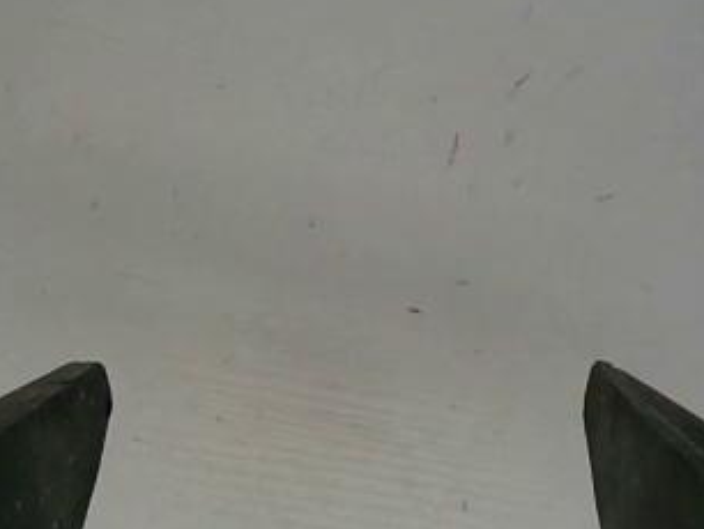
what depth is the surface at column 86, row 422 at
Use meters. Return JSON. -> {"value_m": 0.14}
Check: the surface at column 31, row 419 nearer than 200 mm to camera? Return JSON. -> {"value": true}
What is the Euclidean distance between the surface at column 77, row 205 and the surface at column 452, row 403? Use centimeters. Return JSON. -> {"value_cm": 16}
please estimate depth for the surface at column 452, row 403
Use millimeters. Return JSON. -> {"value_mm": 329}
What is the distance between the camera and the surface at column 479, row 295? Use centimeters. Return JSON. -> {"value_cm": 34}
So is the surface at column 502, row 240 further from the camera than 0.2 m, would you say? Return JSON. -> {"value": true}
